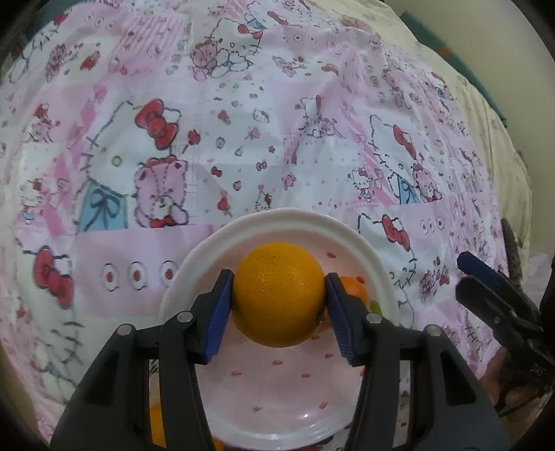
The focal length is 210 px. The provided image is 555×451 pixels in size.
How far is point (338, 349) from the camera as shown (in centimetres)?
16.3

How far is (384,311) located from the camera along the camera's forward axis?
17.0 centimetres

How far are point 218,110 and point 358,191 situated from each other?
15.8 centimetres

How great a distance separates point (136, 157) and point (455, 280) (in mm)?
423

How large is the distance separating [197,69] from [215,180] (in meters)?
0.164

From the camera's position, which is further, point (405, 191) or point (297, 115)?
point (405, 191)

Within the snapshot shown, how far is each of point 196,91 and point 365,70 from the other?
291mm

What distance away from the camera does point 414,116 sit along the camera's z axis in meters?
0.295

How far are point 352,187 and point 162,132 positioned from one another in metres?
0.187

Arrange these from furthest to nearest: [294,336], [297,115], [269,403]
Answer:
[297,115], [269,403], [294,336]

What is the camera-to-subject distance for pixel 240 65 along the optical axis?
20.2 cm

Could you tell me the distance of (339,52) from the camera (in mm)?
260

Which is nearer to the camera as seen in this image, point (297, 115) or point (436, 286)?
point (297, 115)

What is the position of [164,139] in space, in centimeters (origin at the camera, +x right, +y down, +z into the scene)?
(-9.4, -6.9, 14.9)

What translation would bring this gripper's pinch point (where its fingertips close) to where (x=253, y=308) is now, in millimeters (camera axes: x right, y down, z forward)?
(-12, 7, -34)

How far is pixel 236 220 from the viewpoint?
0.142 m

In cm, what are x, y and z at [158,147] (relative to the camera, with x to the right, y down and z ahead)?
(-9.7, -6.0, 14.6)

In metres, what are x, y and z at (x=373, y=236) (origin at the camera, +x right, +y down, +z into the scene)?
(0.095, 0.013, 0.198)

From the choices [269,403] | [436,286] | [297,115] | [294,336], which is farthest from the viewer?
[436,286]

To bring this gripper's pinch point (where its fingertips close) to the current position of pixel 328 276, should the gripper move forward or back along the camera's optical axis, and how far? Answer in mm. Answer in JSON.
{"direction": "back", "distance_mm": 18}

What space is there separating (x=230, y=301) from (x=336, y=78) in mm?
289

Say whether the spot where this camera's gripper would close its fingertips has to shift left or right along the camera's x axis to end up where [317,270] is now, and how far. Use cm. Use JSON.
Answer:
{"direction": "right", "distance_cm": 2.1}

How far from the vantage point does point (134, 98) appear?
15.1cm

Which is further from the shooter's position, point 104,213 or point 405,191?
point 405,191

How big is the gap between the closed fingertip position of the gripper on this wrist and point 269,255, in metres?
0.029

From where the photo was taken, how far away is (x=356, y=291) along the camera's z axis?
0.144 m

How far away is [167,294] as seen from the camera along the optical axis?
116mm
